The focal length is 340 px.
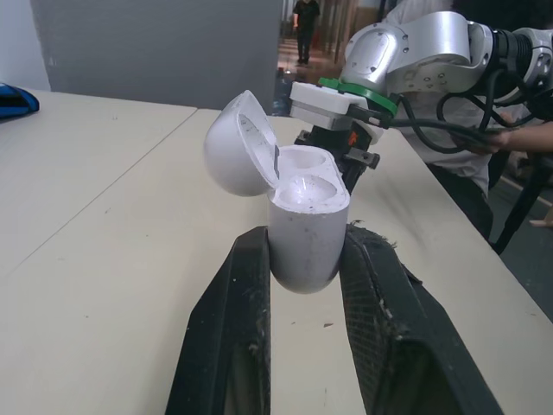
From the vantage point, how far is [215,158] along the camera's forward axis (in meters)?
0.09

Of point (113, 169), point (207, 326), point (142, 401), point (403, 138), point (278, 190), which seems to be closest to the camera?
point (207, 326)

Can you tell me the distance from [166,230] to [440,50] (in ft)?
0.90

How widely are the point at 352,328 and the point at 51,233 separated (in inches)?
11.37

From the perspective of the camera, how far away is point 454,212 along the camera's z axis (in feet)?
1.23

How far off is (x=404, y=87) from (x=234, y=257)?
28.2 centimetres

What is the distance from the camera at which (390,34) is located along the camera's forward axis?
29.1cm

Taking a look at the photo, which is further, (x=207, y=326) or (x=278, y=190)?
(x=278, y=190)

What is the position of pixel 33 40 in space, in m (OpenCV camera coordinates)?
(-0.542, -0.375, 0.757)

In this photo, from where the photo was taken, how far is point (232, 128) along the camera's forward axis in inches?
3.29

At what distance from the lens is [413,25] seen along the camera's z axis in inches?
11.39

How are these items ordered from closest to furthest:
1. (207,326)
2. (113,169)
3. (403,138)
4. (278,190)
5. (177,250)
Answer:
(207,326)
(278,190)
(177,250)
(113,169)
(403,138)

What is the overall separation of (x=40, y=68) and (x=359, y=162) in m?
0.83

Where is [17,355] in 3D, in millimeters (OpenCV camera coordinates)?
(-139, 80, 182)

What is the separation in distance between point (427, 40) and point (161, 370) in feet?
1.02

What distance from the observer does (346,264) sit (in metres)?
0.08

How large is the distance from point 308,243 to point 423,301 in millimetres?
28

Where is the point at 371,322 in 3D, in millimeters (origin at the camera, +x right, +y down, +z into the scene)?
(19, 22, 66)

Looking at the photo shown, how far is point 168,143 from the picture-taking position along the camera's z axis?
0.49m

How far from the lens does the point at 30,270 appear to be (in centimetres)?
24.2

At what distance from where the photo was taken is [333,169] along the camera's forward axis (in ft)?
0.32

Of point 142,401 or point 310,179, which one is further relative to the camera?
point 142,401

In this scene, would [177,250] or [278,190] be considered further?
[177,250]
